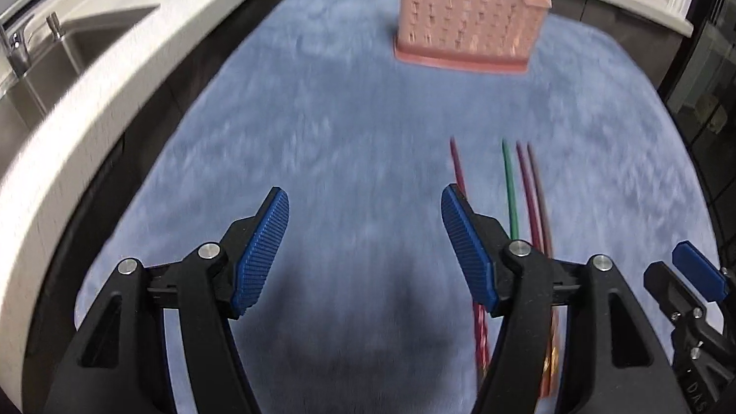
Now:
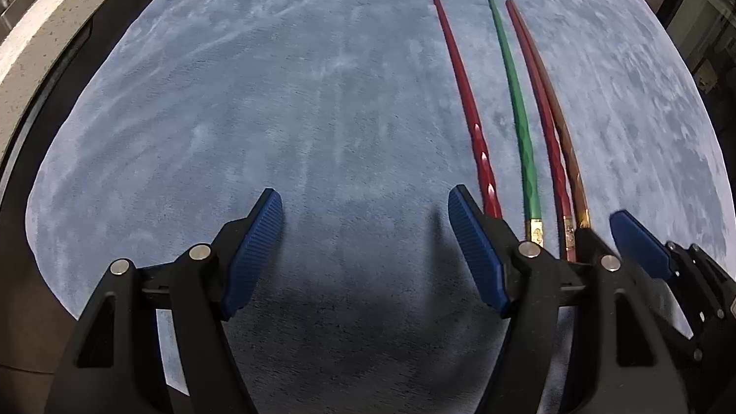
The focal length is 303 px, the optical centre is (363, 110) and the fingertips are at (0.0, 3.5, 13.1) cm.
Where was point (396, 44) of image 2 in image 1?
[416, 209]
